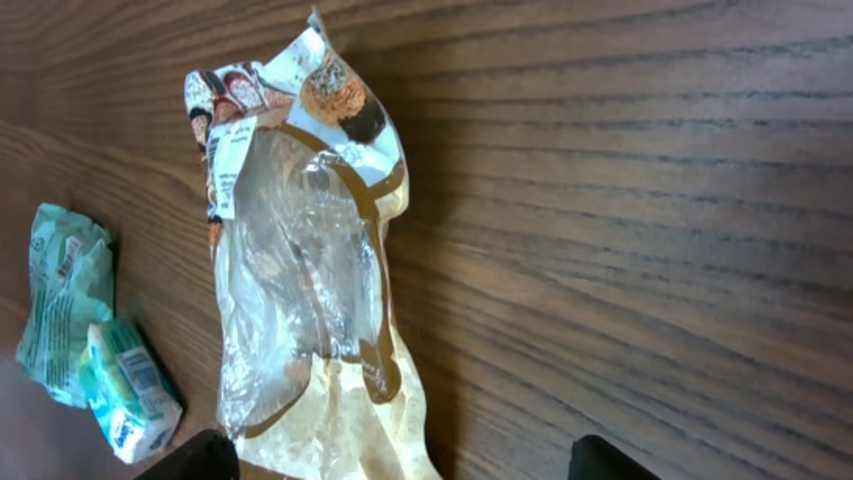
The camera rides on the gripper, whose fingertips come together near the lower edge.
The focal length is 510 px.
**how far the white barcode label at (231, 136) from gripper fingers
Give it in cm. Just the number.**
14.5

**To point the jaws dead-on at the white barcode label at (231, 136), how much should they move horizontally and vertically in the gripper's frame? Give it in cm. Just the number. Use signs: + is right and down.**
(-6.9, -3.9)

